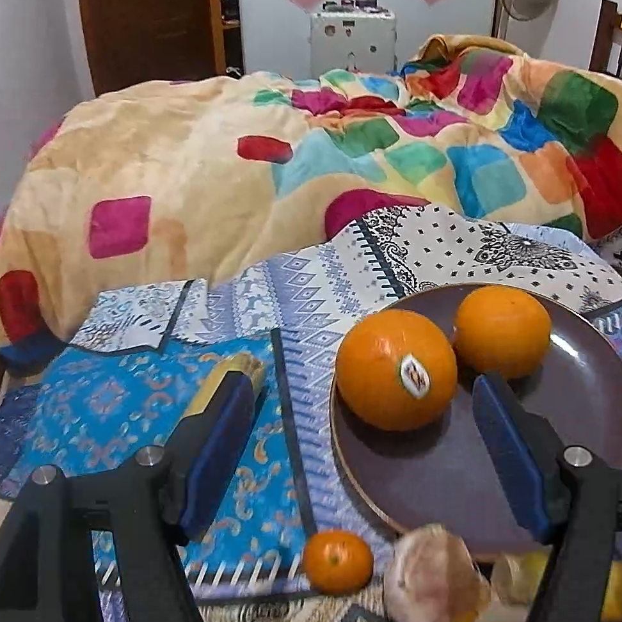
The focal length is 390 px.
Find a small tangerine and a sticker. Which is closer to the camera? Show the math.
Small tangerine: pixel (337, 559), depth ≈ 14.4 cm
Sticker: pixel (416, 377), depth ≈ 18.5 cm
Comparison: 14.4 < 18.5
Answer: small tangerine
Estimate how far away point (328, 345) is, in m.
0.27
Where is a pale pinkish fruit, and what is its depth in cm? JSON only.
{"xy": [438, 580], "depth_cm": 13.1}
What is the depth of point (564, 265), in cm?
33.7
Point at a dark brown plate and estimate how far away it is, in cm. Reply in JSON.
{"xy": [574, 427], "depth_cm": 21.0}
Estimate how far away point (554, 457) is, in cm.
7.2
